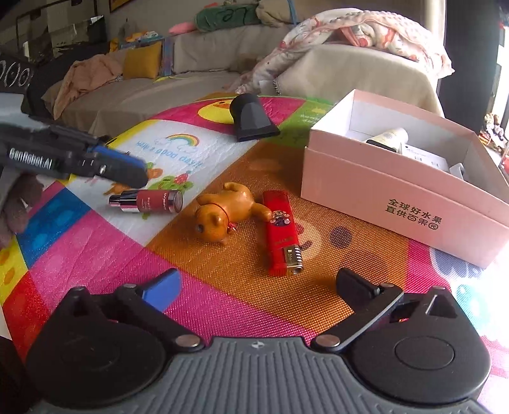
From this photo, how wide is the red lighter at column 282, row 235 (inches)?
Best guess: 0.9 in.
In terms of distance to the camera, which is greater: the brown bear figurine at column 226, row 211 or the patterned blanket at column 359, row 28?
the patterned blanket
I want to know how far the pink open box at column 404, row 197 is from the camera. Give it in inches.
Somewhere near 6.0 in.
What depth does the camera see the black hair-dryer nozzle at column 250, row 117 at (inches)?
Close to 11.6 in.
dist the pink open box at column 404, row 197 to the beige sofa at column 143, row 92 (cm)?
About 109.2 cm, straight-line.
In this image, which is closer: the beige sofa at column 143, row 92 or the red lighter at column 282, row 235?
The red lighter is closer.
